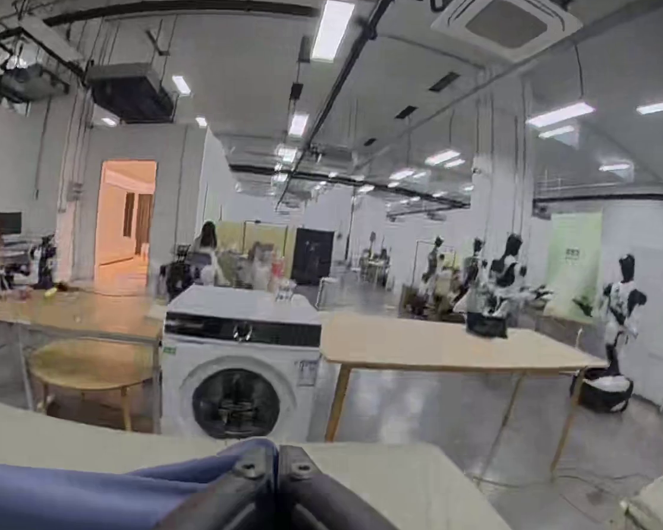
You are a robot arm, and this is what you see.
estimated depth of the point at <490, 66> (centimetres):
584.5
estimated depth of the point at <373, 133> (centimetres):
935.7
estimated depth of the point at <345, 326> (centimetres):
164.0
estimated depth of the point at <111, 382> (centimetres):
121.5
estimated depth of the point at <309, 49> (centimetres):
628.9
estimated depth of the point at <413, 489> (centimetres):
71.0
